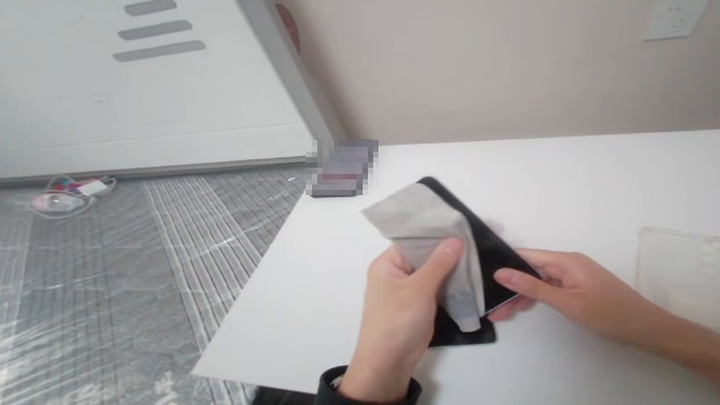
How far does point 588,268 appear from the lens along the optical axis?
0.224m

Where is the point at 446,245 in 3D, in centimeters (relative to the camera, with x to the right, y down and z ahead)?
(6.7, 4.3, 24.9)

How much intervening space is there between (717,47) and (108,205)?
154.7 centimetres

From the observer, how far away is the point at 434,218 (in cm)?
24.8

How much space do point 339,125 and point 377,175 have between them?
372 millimetres

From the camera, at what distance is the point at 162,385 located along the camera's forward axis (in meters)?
0.530

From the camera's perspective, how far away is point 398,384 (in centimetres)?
22.4

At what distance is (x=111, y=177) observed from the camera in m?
1.150

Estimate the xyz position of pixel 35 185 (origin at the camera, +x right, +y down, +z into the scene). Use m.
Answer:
(-1.025, -0.075, 1.236)

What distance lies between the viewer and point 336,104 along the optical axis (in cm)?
81.4

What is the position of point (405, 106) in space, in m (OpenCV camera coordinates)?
(0.110, -0.299, 0.778)

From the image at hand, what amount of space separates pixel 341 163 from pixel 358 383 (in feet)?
1.343

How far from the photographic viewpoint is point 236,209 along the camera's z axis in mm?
845

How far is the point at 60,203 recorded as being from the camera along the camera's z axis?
1.069 meters

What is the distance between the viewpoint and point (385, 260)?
264 mm

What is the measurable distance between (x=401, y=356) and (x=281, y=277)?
0.220 meters

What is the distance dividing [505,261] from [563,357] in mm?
114
